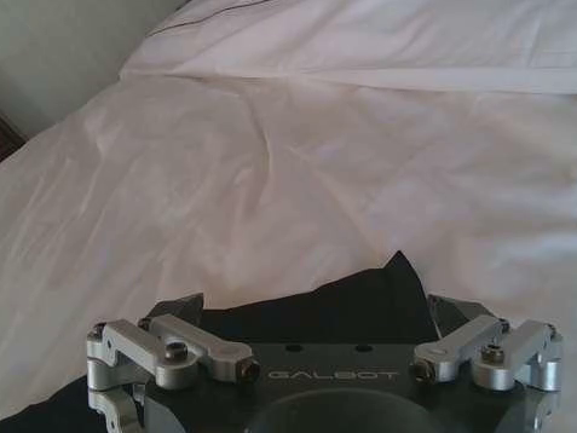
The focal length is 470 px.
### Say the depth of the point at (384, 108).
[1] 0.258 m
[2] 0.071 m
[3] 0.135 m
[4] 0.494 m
4

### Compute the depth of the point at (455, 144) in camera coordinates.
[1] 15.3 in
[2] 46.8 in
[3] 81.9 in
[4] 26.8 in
1

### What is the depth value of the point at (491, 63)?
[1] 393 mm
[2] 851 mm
1

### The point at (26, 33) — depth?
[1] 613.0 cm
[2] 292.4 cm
2

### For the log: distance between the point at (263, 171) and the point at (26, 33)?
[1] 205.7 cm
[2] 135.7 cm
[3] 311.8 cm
3

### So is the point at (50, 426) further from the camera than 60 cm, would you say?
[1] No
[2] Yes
1

